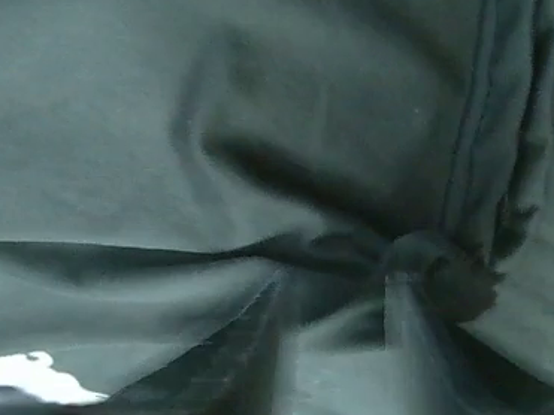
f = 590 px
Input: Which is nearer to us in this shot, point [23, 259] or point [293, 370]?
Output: Point [23, 259], it seems.
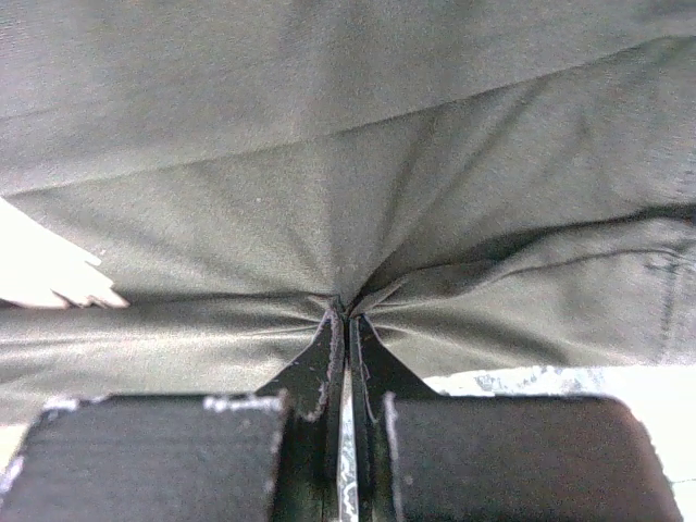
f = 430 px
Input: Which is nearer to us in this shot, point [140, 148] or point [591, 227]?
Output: Point [140, 148], it seems.
